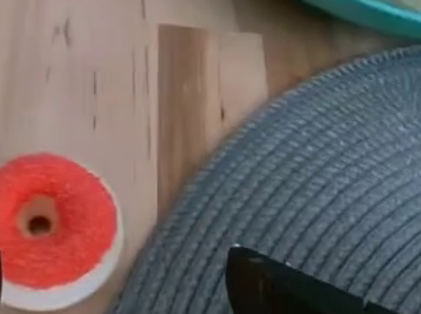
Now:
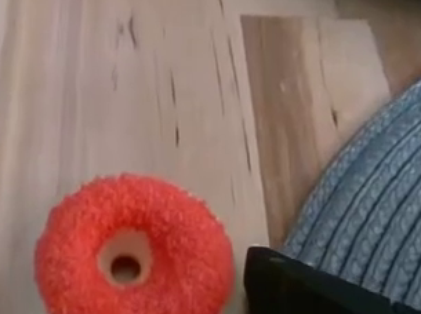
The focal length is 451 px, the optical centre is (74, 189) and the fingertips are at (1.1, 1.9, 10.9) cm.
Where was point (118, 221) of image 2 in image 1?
[32, 189]
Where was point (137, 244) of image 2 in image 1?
[47, 207]
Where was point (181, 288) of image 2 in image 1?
[73, 240]
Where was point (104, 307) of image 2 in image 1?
[15, 252]
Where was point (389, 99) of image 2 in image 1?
[266, 102]
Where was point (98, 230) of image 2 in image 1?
[17, 196]
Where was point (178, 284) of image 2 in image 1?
[71, 237]
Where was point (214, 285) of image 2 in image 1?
[98, 239]
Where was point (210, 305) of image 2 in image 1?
[94, 252]
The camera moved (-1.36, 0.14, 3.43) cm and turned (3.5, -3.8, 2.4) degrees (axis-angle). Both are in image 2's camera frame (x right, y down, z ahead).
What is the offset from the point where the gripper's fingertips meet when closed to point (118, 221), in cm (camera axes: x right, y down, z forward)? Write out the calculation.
In image 1: (32, 189)
Lens distortion: small
Without the rotation = (32, 189) rotated by (-3.5, 3.8, -2.4) degrees = (63, 218)
Shift in x = 63 - 118 = -55 px
Pixels from centre = 63 - 74 = -11 px
Depth = (focal length * move right - pixels from centre * move ahead) / shift = (451 * (-1.36) - (-11) * 3.43) / (-55) = (-613.36 - (-37.73)) / (-55) = -575.63 / (-55) = 10.5 cm
Right of the camera = (x - centre x) * depth / focal length = (118 - 74) * 10.5 / 451 = 1.0 cm
Down from the camera = (y - centre y) * depth / focal length = (221 - 189) * 10.5 / 451 = 0.7 cm
From the fingertips = (right, down, depth) - fingertips = (1.0, 0.7, 10.5) - (1.1, 1.9, 10.9) = (-0.1, -1.2, -0.4) cm
Would closing now pinch that exact spot? maybe
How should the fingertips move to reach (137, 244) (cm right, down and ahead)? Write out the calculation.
In image 1: (47, 207)
Lens distortion: small
Without the rotation = (47, 207) rotated by (-3.5, 3.8, -2.4) degrees = (78, 235)
Shift in x = 78 - 137 = -59 px
Pixels from centre = 78 - 74 = 4 px
Depth = (focal length * move right - pixels from centre * move ahead) / shift = (451 * (-1.36) - 4 * 3.43) / (-59) = (-613.36 - 13.72) / (-59) = -627.08 / (-59) = 10.6 cm
Right of the camera = (x - centre x) * depth / focal length = (137 - 74) * 10.6 / 451 = 1.5 cm
Down from the camera = (y - centre y) * depth / focal length = (244 - 189) * 10.6 / 451 = 1.3 cm
From the fingertips = (right, down, depth) - fingertips = (1.5, 1.3, 10.6) - (1.1, 1.9, 10.9) = (0.4, -0.6, -0.3) cm
Would closing now pinch that exact spot? yes
